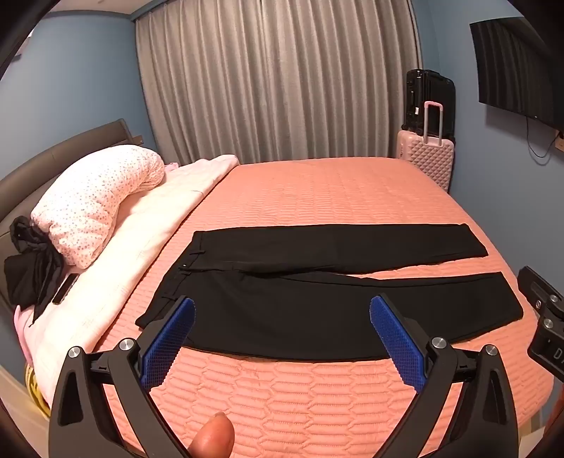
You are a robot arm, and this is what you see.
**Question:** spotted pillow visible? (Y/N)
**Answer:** Y

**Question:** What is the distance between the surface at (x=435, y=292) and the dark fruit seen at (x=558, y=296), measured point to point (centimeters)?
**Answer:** I don't see the dark fruit anywhere in the frame.

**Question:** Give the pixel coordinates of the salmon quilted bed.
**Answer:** (x=300, y=395)

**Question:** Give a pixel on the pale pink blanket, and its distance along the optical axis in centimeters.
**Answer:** (x=141, y=240), 63.0 centimeters

